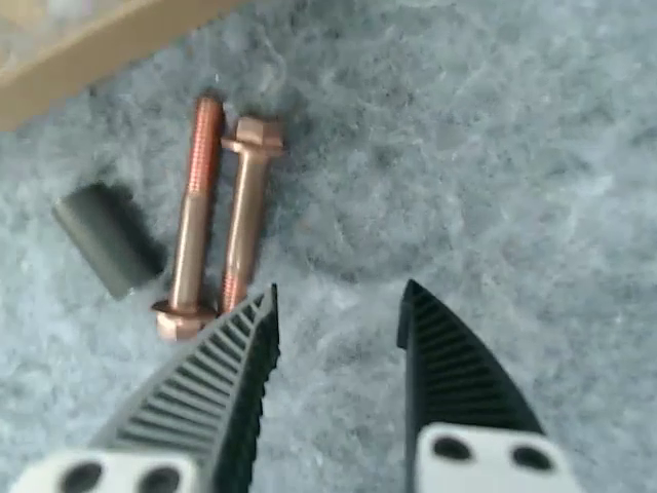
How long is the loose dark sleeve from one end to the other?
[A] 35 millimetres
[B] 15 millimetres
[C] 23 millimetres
A
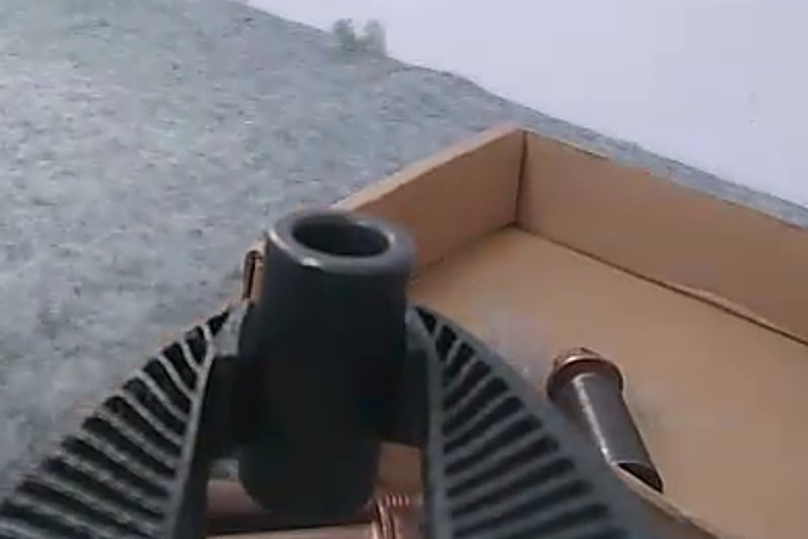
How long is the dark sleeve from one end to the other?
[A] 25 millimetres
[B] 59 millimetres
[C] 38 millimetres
C
